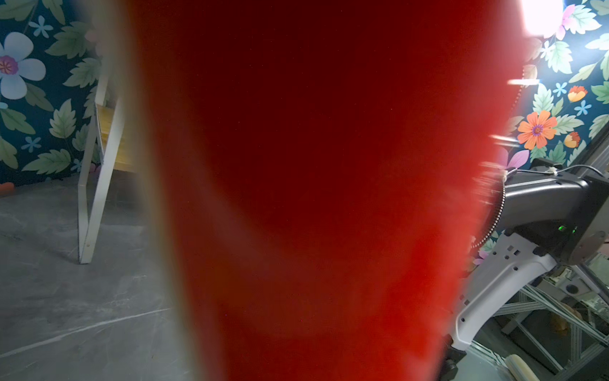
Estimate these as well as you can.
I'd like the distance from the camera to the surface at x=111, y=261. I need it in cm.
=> About 38.1 centimeters
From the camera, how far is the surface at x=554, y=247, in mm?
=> About 322 millimeters
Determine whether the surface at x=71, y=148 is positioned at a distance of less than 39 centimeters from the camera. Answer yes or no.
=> No
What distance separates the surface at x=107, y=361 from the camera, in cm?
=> About 27.2 centimeters
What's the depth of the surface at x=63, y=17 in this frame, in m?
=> About 0.388 meters
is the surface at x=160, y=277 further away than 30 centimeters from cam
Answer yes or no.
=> Yes
